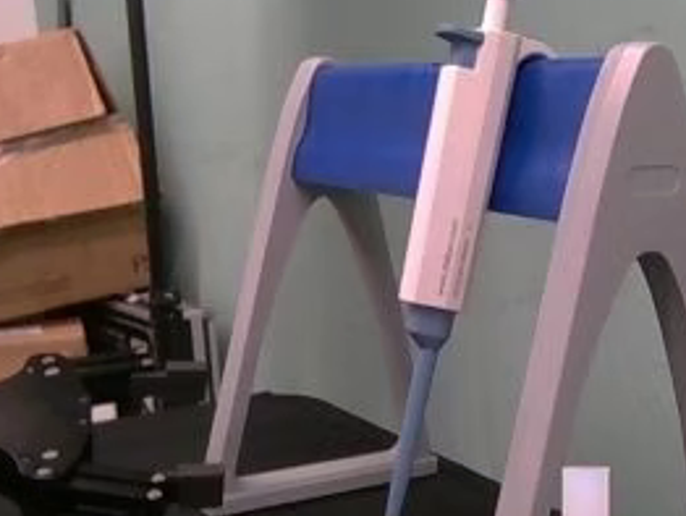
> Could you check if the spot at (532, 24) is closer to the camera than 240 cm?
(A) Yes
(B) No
(A) Yes
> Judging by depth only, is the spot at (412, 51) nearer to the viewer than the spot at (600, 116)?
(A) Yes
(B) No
(B) No
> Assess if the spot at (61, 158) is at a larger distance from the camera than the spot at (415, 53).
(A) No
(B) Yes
(B) Yes
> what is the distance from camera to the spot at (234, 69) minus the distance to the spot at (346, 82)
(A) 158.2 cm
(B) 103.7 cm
(B) 103.7 cm
